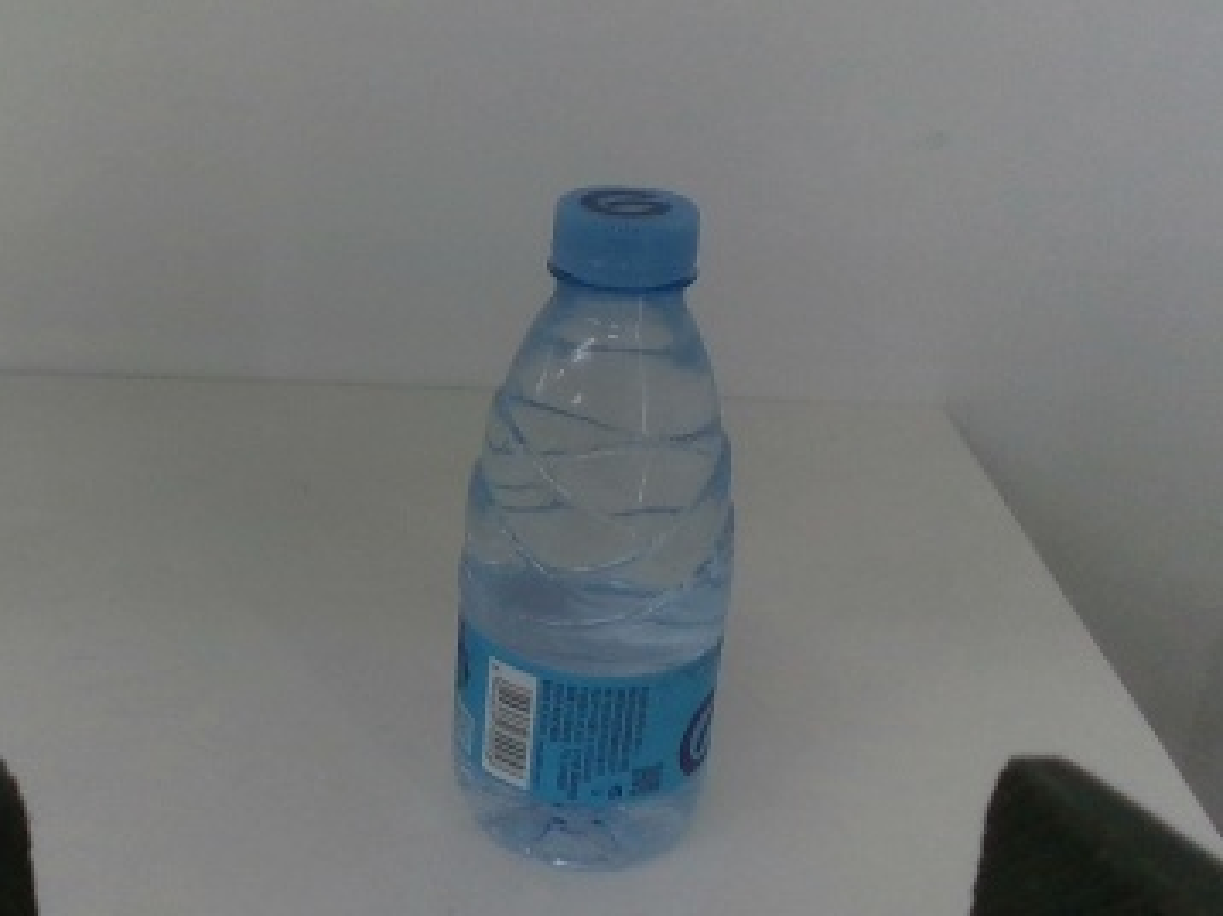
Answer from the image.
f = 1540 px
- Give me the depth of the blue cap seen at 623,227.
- About 12.8 inches from the camera.
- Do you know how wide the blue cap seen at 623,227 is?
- The blue cap seen at 623,227: about 1.2 inches.
